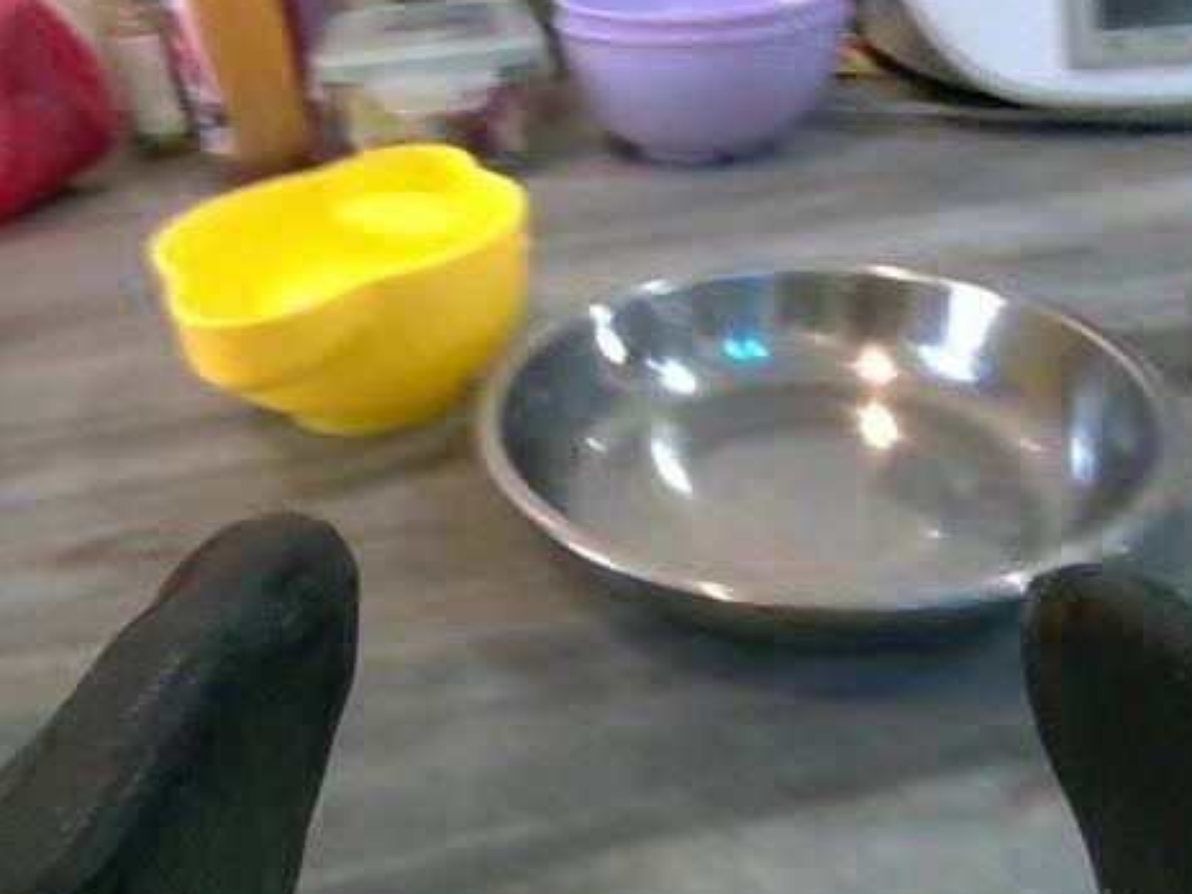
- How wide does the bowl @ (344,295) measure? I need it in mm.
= 95
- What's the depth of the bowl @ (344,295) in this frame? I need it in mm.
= 255
